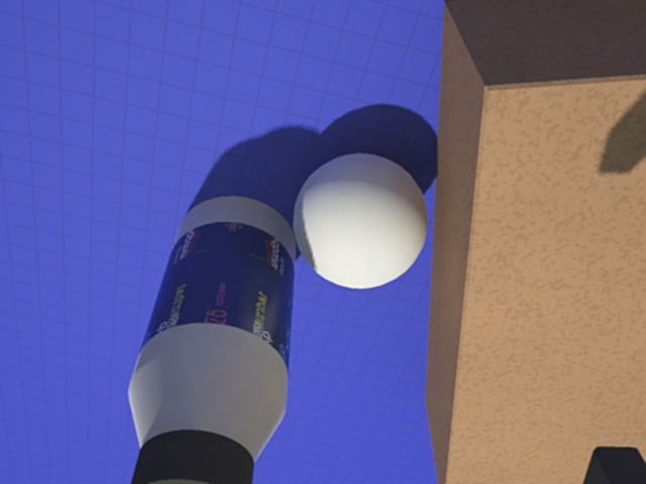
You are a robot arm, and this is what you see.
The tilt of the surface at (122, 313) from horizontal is 0°.
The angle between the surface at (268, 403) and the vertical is 25°.
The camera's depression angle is 51°.
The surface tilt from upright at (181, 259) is 0°.
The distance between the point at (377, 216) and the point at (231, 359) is 56 mm.
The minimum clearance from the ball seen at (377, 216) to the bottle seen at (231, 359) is 9 mm.
